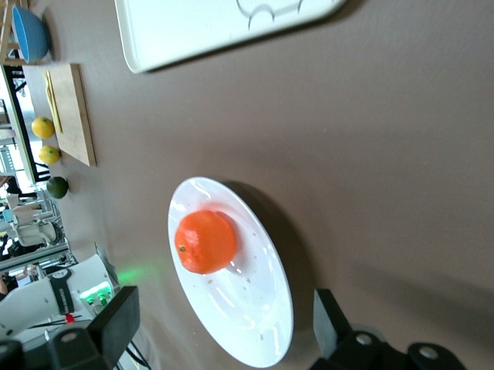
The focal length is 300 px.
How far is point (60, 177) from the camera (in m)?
1.095
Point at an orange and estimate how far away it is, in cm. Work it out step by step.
Position in the image: (204, 237)
Opposite edges: (196, 212), (215, 271)
Size in pixels = √((215 − 196)² + (271 − 212)²) = 62 px
Actual size ≈ 6.9 cm
Distance from the camera = focal length × actual size / size in pixels = 300 × 6.9 / 62 = 33.4 cm
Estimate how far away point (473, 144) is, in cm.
16.7
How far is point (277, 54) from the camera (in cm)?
25.3
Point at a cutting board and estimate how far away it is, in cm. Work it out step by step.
Position in the image: (74, 135)
Opposite edges: (61, 65), (78, 159)
Size in pixels = √((78 − 61)² + (159 − 65)²) = 96 px
Actual size ≈ 24.1 cm
Distance from the camera = focal length × actual size / size in pixels = 300 × 24.1 / 96 = 75.3 cm
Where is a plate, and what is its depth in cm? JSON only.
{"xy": [241, 302], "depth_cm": 37.3}
